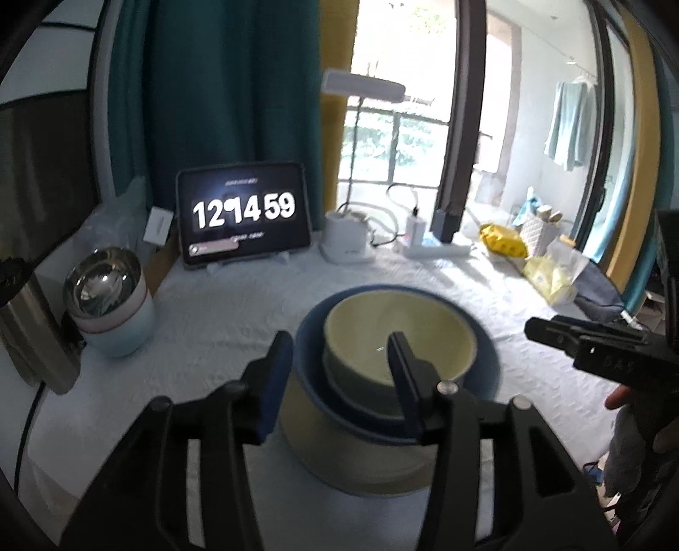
From the camera's point of view, is the spot at pixel (324,191) or the spot at pixel (244,270) farther away?
Answer:
the spot at pixel (324,191)
From the camera's point of view, is the spot at pixel (211,90) or the spot at pixel (507,113) farther away?
Answer:
the spot at pixel (507,113)
From the camera's point of view, is the spot at pixel (444,162) or the spot at pixel (264,392) farther away?
Answer:
the spot at pixel (444,162)
The spot at pixel (442,242) is how far from the camera? [m] Round it.
Answer:
0.54m
What is the Euclidean distance between the spot at pixel (244,270) and the spot at pixel (324,191)? [m] Round it.
Answer:
0.23m
distance from the spot at pixel (507,113) to the spot at pixel (211,90)? [m] Round it.
Answer:
2.38m
